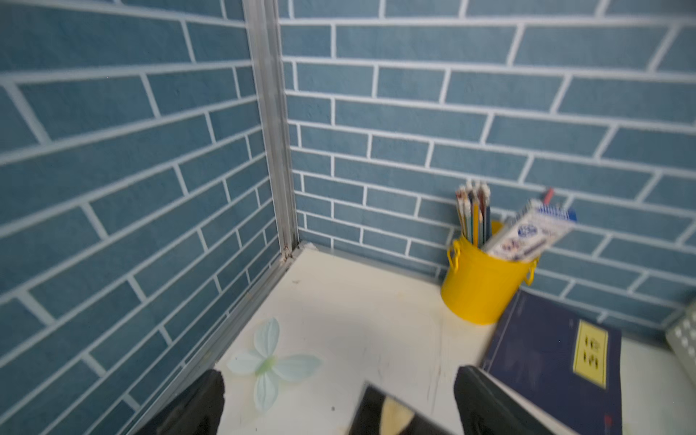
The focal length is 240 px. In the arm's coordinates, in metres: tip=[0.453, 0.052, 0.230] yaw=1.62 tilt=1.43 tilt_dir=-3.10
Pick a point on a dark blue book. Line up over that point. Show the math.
Dark blue book: pixel (552, 355)
Going straight down, the gripper lands: below the picture
Gap right in the picture ~ 0.287 m
Gap up in the picture ~ 0.119 m
Picture right, in the arm's axes = (cos(yaw), sin(yaw)) = (cos(1.62), sin(1.62)) = (-0.049, 0.999)
Picture up, in the arm's axes = (-sin(yaw), cos(yaw)) = (-0.999, -0.049)
Move = gap right * picture right + gap up * picture up = 0.287 * (-0.049, 0.999) + 0.119 * (-0.999, -0.049) = (-0.133, 0.281) m
Target = tip + move = (0.453, 0.052) + (-0.133, 0.281) = (0.320, 0.333) m
Length of the move = sqrt((-0.133)**2 + 0.281**2) = 0.311 m
Lined up already (within 0.02 m)? 0.311 >= 0.02, so no
